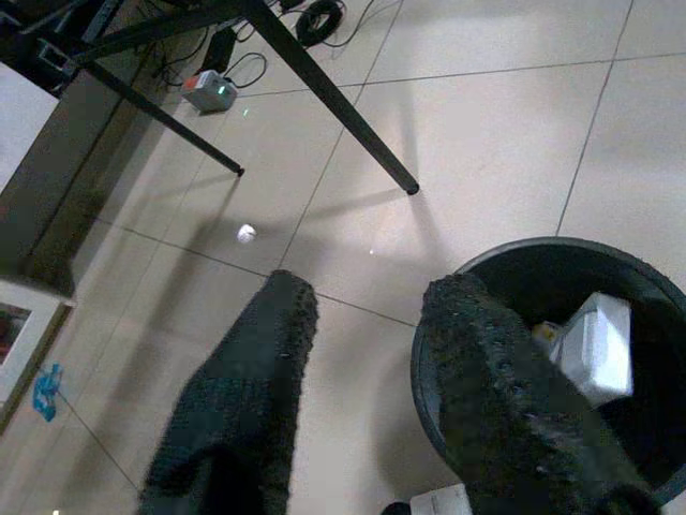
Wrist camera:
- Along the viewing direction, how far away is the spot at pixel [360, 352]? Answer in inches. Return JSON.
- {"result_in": 30.5}
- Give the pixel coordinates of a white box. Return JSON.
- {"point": [594, 347]}
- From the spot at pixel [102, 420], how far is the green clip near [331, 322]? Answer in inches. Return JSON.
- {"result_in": null}
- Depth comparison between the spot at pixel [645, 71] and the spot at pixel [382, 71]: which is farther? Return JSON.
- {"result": "spot at pixel [382, 71]"}
